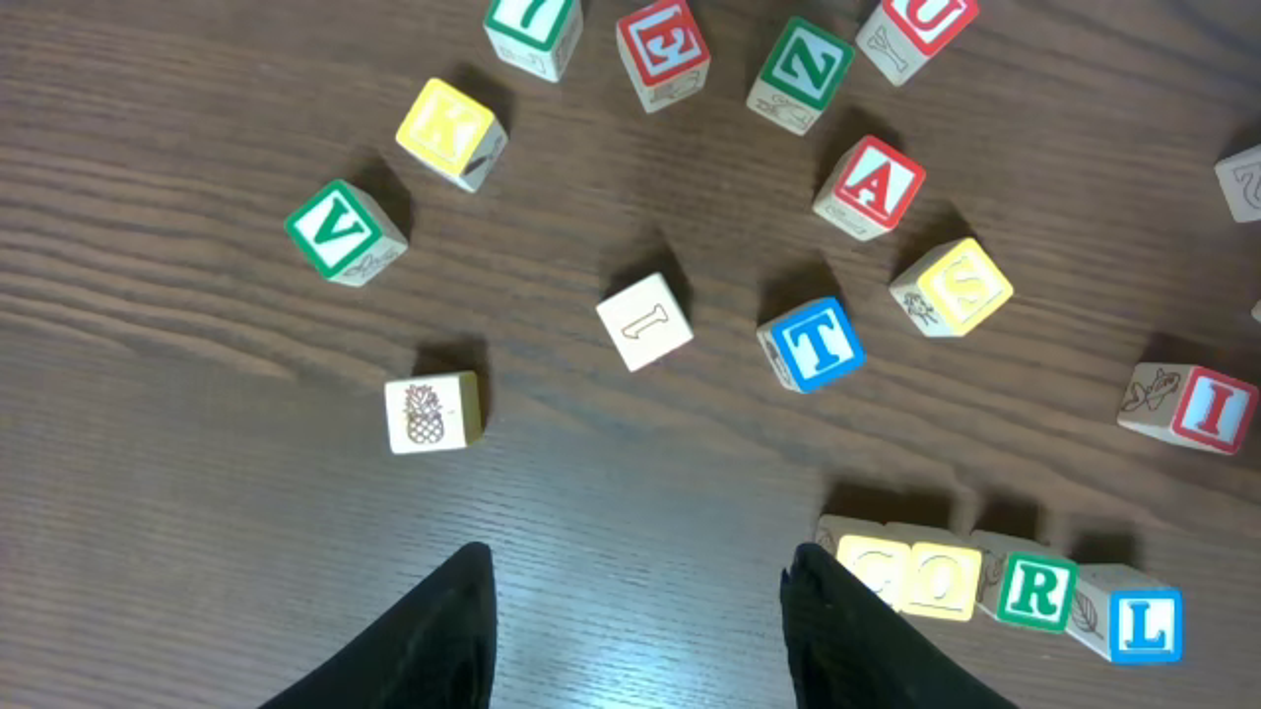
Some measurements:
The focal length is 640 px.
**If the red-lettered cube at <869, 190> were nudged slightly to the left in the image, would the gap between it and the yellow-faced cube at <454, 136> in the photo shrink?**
Yes

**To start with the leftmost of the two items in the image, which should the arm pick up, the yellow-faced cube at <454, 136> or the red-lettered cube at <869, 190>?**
The yellow-faced cube

